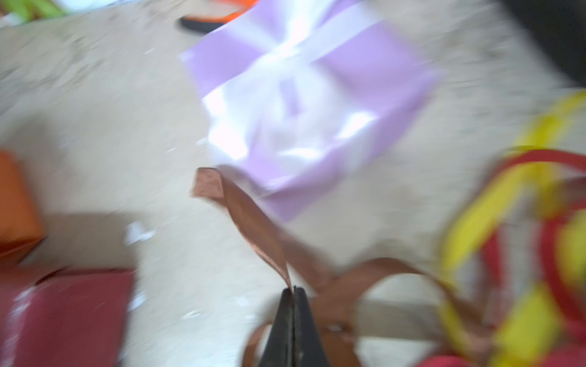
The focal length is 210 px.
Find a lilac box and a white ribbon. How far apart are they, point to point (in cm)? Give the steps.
Lilac box: pixel (314, 87), depth ≈ 12.2 cm
White ribbon: pixel (247, 105), depth ≈ 12.0 cm
Offset across the image ≈ 4.1 cm
Depth offset = 12.2 - 12.0 = 0.2 cm
Straight-line distance = sqrt(offset across the image^2 + depth offset^2) = sqrt(4.1^2 + 0.2^2) = 4.1 cm
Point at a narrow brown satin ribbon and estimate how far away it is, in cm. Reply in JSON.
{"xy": [338, 291], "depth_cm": 16.2}
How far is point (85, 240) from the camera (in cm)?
21.8
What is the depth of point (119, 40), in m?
0.297
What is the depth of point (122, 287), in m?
0.183
